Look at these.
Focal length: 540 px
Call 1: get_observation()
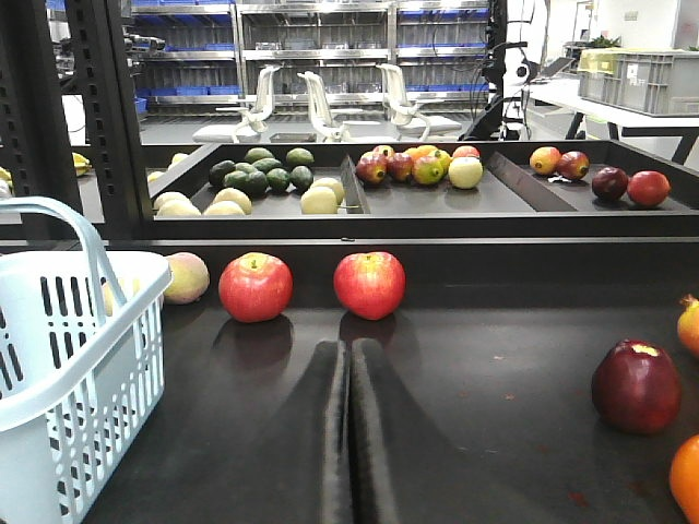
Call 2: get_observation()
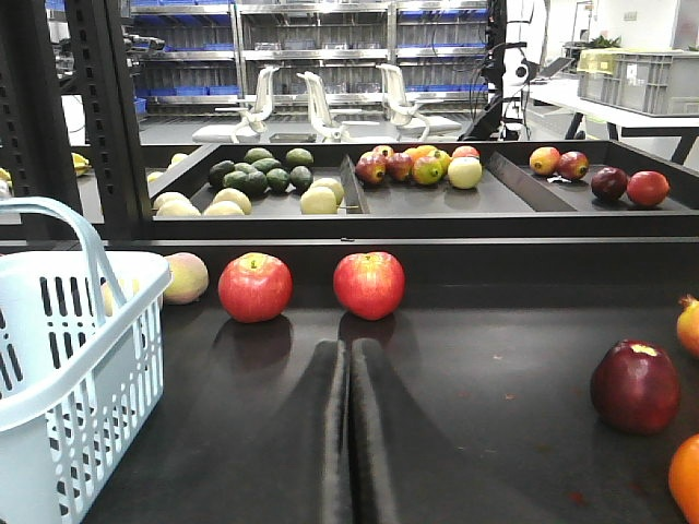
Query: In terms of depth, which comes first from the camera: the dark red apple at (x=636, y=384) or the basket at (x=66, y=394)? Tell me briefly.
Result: The basket is the nearer one.
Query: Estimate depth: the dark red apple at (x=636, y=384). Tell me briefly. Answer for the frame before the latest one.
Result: Maybe 0.49 meters.
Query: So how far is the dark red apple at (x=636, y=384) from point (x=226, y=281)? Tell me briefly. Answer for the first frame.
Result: Straight line: 0.47 meters.
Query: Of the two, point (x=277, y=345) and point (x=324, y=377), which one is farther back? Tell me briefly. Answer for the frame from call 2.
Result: That's point (x=277, y=345).
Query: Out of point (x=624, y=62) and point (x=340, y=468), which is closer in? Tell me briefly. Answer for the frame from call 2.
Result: Point (x=340, y=468), by the look of it.
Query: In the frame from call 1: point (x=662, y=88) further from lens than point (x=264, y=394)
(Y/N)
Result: Y.
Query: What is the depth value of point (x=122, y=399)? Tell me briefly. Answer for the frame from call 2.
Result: That's 0.48 meters.
